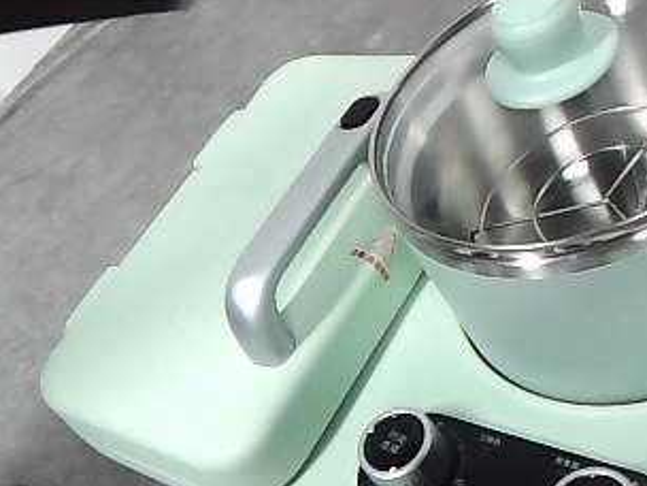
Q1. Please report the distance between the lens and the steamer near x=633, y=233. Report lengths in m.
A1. 0.297 metres

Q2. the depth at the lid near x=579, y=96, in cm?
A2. 35.0 centimetres

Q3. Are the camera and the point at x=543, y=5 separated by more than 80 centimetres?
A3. No

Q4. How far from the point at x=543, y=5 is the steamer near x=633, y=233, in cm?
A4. 8.4 centimetres

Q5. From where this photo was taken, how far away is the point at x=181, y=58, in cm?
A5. 86.8 centimetres

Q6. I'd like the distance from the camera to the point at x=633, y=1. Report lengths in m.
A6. 0.370 metres

